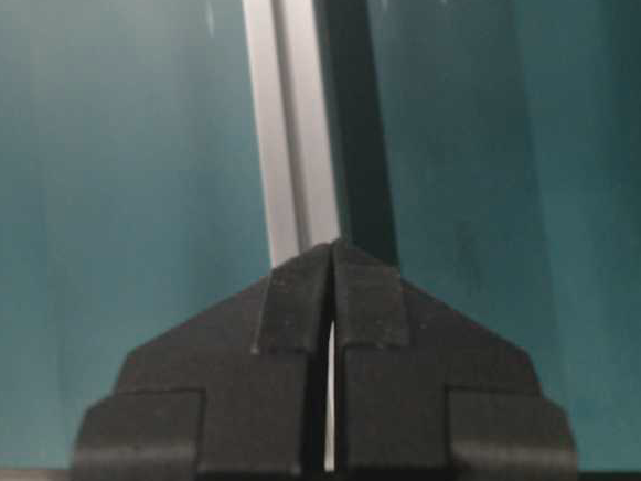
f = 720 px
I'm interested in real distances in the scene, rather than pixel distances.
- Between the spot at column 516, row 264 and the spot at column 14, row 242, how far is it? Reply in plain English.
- From the spot at column 14, row 242 to the spot at column 516, row 264 it is 245 mm.
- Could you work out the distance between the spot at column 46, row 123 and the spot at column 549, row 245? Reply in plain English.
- distance from the spot at column 46, row 123 to the spot at column 549, row 245 is roughly 254 mm
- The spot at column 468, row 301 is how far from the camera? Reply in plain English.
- The spot at column 468, row 301 appears at a camera distance of 333 mm.
